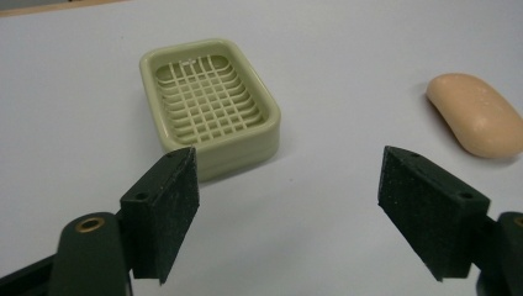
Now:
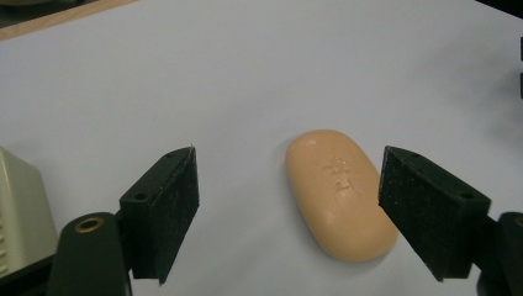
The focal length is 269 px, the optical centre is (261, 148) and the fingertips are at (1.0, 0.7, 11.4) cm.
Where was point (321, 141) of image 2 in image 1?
[462, 77]
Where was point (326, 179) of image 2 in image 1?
[471, 98]
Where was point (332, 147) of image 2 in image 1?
[472, 81]
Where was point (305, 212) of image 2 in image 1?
[451, 122]
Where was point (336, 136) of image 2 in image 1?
[472, 77]
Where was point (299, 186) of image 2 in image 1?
[447, 102]
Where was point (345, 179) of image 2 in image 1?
[487, 100]
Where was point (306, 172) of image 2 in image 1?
[453, 93]
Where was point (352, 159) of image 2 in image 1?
[489, 90]
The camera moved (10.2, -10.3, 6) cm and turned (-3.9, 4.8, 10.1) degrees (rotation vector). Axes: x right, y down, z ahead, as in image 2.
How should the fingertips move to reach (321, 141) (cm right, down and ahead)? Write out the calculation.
Match in image 1: (462, 77)
Lens distortion: small
Corrected for the turn = (462, 77) rotated by (3.9, -4.8, -10.1) degrees = (417, 30)
Disparity in y = 30 − 141 = -111 px
Pixels from centre = 30 − 148 = -118 px
Depth = (focal length × move down − pixels from centre × move ahead) / disparity = (269 × (-10.3) − (-118) × 6) / (-111) = (-2770.7 − (-708)) / (-111) = -2062.7 / (-111) = 18.6 cm
Right of the camera = (x − centre x) × depth / focal length = (321 − 261) × 18.6 / 269 = 4.1 cm
Down from the camera = (y − centre y) × depth / focal length = (141 − 148) × 18.6 / 269 = -0.5 cm
Offset = (right, down, depth) − fingertips = (4.1, -0.5, 18.6) − (1.0, 0.7, 11.4) = (3.1, -1.2, 7.2) cm
Would the fingertips close on that exact spot? no
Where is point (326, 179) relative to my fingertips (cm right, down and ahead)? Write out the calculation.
Match in image 1: (471, 98)
Lens distortion: small
Corrected for the turn = (471, 98) rotated by (3.9, -4.8, -10.1) degrees = (428, 49)
Disparity in y = 49 − 179 = -130 px
Pixels from centre = 49 − 148 = -99 px
Depth = (focal length × move down − pixels from centre × move ahead) / disparity = (269 × (-10.3) − (-99) × 6) / (-130) = (-2770.7 − (-594)) / (-130) = -2176.7 / (-130) = 16.7 cm
Right of the camera = (x − centre x) × depth / focal length = (326 − 261) × 16.7 / 269 = 4.0 cm
Down from the camera = (y − centre y) × depth / focal length = (179 − 148) × 16.7 / 269 = 1.9 cm
Offset = (right, down, depth) − fingertips = (4.0, 1.9, 16.7) − (1.0, 0.7, 11.4) = (3.0, 1.2, 5.3) cm
Would the fingertips close on that exact spot? no
